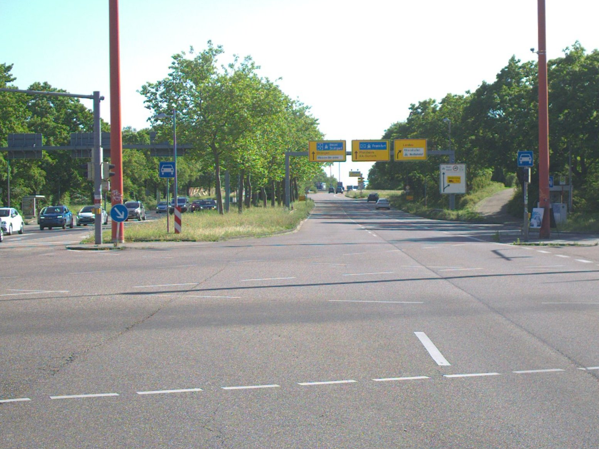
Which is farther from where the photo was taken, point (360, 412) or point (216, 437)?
point (360, 412)

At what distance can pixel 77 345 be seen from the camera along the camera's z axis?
14.0 m

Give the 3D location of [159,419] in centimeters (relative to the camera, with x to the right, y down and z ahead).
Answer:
(-101, 140, 959)

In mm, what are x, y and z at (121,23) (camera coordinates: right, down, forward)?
(-6460, -7237, 47913)

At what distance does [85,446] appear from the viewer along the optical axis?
8435 mm

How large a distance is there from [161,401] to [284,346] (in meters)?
3.76

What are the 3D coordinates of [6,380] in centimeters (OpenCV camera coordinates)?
(-258, 137, 1168)

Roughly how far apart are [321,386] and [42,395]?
2327 millimetres

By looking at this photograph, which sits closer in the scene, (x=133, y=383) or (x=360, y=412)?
(x=360, y=412)

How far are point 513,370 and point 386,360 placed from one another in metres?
1.32

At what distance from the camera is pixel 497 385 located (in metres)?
11.4

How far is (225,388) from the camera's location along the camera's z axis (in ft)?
36.4

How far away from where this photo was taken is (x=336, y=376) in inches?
469

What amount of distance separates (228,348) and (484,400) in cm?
406

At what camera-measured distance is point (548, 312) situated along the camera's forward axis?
18.3 metres

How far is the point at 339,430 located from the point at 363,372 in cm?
292

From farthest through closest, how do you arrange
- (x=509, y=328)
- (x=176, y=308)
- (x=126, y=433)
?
(x=176, y=308) > (x=509, y=328) > (x=126, y=433)

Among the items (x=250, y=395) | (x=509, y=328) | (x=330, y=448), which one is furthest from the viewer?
(x=509, y=328)

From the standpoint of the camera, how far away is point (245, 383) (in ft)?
37.6

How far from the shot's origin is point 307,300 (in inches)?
800

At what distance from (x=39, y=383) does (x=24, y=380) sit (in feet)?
0.85

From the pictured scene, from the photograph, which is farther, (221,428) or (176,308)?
(176,308)

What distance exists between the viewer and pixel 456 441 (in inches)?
343
